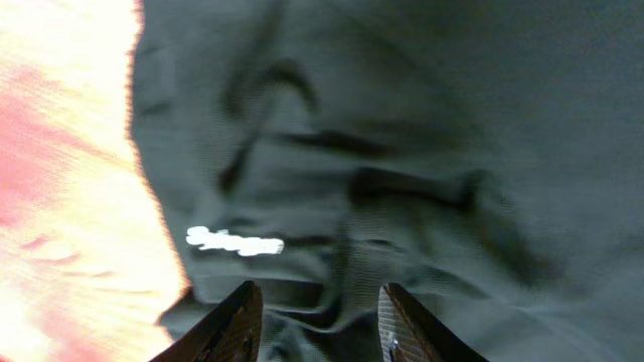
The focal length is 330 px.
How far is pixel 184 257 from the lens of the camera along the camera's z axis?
0.17 meters

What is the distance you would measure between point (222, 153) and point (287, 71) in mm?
48

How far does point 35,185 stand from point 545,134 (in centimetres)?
28.7

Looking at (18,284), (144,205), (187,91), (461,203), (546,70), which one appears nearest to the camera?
(546,70)

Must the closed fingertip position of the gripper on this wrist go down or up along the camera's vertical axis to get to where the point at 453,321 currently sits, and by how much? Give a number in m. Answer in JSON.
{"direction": "down", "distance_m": 0.031}

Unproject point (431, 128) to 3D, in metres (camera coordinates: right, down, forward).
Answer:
(0.044, -0.020, 0.127)

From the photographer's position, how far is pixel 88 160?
191mm

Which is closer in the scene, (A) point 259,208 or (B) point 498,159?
(B) point 498,159

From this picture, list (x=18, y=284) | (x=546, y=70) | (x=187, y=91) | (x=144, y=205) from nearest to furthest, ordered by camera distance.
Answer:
(x=546, y=70) → (x=187, y=91) → (x=144, y=205) → (x=18, y=284)

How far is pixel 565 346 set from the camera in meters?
0.14

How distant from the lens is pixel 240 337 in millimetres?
75

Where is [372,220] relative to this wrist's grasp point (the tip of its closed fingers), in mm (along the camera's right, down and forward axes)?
(23, -17, 46)

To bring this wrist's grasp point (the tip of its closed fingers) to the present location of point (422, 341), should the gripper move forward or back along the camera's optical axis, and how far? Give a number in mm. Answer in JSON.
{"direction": "back", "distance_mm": 34}

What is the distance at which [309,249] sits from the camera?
0.16 m

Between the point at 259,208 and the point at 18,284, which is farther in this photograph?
the point at 18,284

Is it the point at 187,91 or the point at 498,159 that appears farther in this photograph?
the point at 187,91

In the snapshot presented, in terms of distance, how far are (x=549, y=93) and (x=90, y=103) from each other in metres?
0.21

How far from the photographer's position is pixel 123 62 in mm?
160

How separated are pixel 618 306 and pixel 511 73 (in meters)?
0.11

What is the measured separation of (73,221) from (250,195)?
5.70 inches

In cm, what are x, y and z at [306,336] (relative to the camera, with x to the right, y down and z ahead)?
(-0.7, 8.3, 17.3)

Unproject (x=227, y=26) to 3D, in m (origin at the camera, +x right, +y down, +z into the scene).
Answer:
(-0.039, -0.065, 0.138)

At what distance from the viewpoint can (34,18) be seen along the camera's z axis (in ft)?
0.54

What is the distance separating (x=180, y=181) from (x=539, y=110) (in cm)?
15.9

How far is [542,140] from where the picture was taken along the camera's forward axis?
11.8 cm

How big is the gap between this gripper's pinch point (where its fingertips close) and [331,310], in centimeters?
7.3

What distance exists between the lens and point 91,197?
20.2 cm
